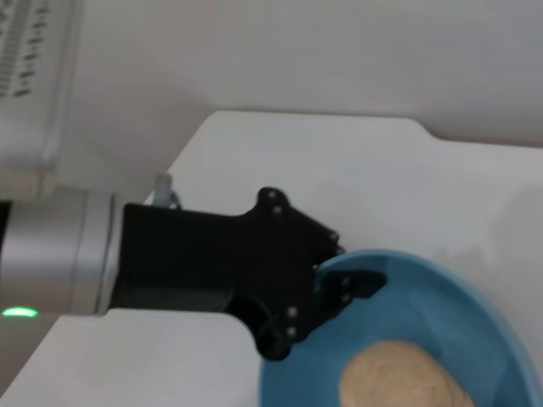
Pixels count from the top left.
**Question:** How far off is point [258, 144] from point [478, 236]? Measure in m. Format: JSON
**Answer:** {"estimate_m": 0.309}

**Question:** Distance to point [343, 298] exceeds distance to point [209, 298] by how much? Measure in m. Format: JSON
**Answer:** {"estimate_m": 0.063}

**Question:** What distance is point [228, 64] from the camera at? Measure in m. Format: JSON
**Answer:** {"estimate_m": 0.574}

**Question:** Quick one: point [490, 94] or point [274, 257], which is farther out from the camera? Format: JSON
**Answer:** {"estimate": "point [490, 94]"}

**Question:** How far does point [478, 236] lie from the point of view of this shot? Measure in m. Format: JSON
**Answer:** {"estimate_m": 0.392}

